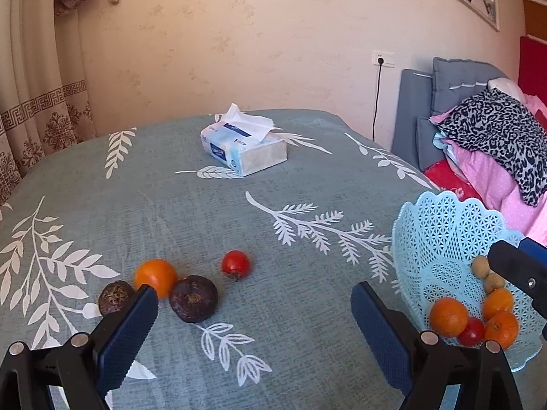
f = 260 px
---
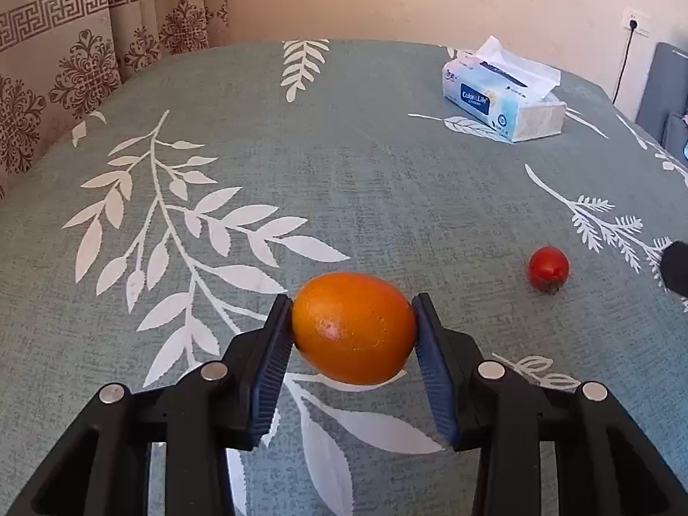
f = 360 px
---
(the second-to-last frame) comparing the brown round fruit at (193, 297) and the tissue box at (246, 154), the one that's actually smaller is the brown round fruit.
